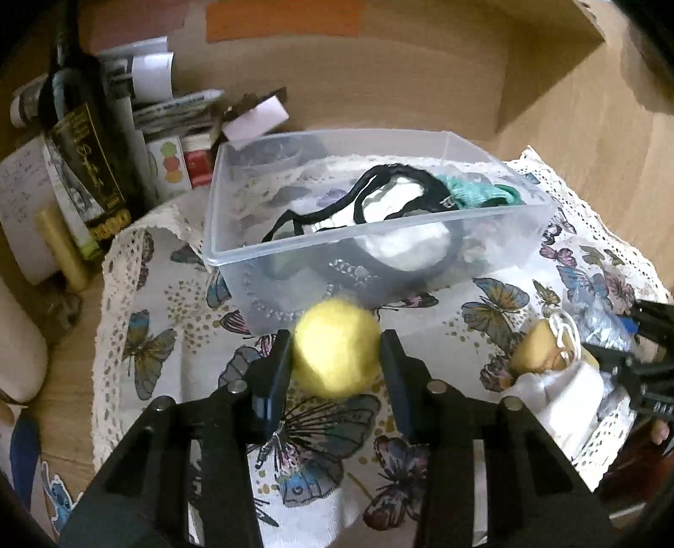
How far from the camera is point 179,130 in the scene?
0.189 metres

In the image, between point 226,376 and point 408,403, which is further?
point 226,376

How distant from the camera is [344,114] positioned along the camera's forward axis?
337 mm

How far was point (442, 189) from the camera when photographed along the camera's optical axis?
0.171 metres

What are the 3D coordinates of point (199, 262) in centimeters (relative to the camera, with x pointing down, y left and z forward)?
(-0.9, 11.4, 19.6)

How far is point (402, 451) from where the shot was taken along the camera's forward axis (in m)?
0.108

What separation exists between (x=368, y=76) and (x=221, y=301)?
358mm

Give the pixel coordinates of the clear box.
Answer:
(337, 243)

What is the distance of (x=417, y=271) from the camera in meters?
0.160

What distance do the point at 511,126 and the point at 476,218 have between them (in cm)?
43.4

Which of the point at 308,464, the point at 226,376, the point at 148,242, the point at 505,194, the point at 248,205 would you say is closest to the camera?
the point at 308,464

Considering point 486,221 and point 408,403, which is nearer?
point 408,403

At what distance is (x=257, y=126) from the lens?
24.8 centimetres

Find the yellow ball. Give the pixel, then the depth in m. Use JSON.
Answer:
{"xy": [335, 345], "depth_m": 0.107}

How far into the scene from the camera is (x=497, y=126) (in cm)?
40.5

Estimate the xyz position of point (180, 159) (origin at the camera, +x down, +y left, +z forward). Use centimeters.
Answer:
(-11.2, 15.4, 20.6)

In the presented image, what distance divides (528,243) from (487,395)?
0.468ft

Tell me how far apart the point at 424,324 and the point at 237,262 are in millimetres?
122

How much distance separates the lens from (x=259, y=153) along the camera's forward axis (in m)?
0.220
